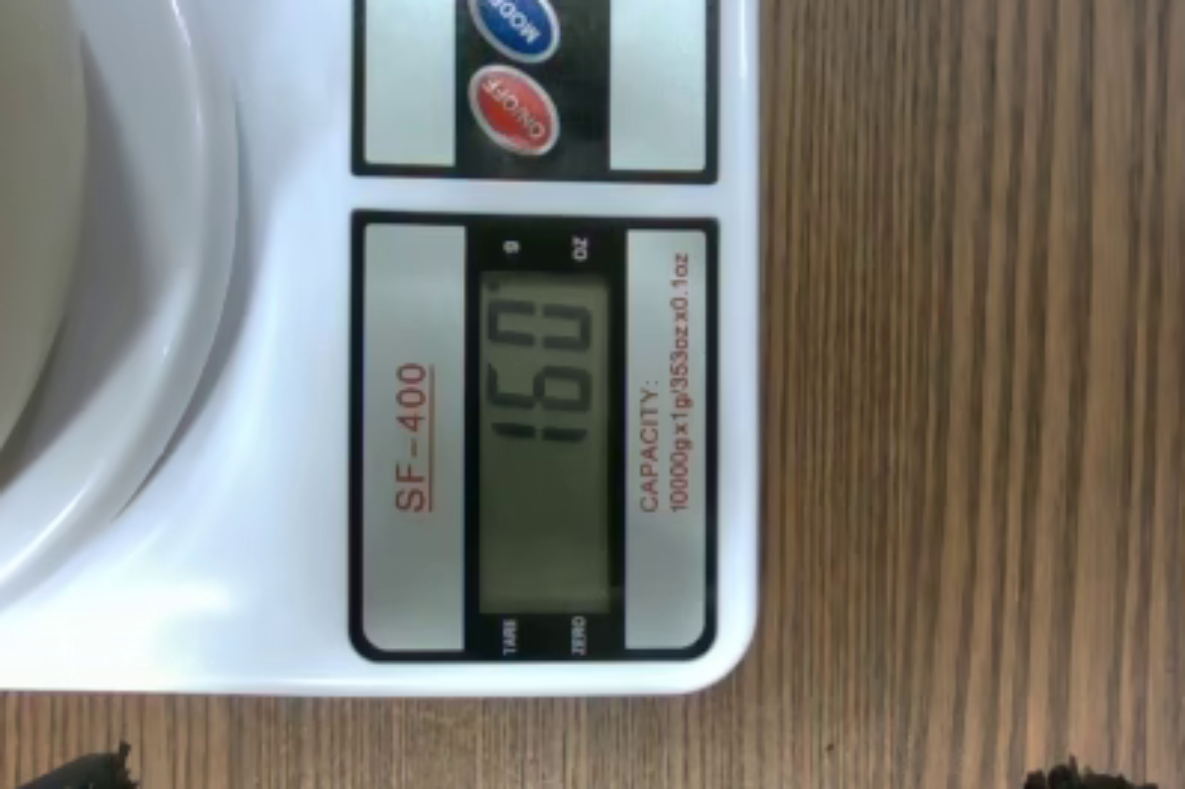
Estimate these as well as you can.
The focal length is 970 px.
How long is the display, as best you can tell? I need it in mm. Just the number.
51

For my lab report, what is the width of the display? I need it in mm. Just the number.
20

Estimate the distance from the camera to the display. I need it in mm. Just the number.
147

